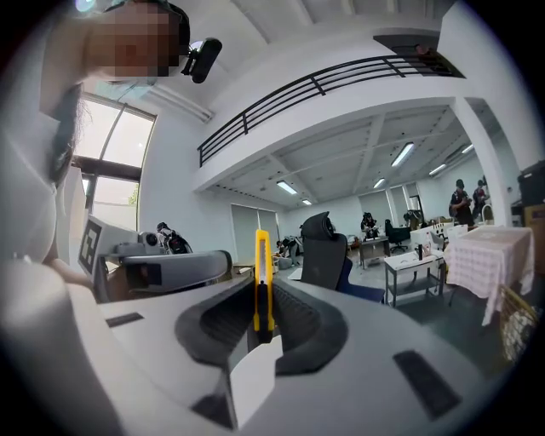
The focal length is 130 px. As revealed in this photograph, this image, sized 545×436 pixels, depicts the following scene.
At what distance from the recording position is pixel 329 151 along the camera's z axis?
234.1 centimetres

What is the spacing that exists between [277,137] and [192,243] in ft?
8.257

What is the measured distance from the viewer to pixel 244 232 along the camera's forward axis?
397.9 centimetres

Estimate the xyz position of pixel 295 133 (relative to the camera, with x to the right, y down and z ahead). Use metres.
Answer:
(0.389, -1.119, 1.507)

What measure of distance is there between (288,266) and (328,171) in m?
3.253

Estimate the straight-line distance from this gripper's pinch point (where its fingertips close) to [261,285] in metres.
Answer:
0.008

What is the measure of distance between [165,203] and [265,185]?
2.521 meters

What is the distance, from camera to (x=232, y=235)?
11.532ft

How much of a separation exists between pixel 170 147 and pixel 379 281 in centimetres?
511.5

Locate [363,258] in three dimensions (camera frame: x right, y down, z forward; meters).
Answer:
(2.575, 1.090, 2.877)

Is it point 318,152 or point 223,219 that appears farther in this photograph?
point 223,219

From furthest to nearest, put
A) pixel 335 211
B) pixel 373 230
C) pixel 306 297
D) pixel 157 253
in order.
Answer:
pixel 335 211
pixel 373 230
pixel 157 253
pixel 306 297

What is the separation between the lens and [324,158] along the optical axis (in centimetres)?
261.1

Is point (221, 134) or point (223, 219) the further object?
point (223, 219)

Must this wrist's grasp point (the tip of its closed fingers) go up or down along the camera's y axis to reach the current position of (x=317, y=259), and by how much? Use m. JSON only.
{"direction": "down", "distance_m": 0.219}

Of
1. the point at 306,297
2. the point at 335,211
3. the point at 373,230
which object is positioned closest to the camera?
the point at 306,297

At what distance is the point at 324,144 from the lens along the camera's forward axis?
2.122 m

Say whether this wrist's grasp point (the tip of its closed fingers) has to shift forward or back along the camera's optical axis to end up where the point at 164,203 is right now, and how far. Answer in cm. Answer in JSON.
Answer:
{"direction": "forward", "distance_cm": 196.3}

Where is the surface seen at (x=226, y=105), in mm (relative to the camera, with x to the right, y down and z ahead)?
(-991, -2823, 2544)

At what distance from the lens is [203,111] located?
2.684 meters

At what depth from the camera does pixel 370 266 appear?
2.711 meters

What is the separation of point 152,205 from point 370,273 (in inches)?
184.75

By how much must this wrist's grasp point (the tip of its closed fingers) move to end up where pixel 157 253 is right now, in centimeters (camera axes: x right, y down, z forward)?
(-14.1, -0.4, 3.6)

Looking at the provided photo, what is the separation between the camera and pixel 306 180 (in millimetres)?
3744

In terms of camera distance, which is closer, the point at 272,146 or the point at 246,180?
the point at 272,146

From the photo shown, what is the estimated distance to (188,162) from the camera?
8.542 feet

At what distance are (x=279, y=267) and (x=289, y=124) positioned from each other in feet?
13.176
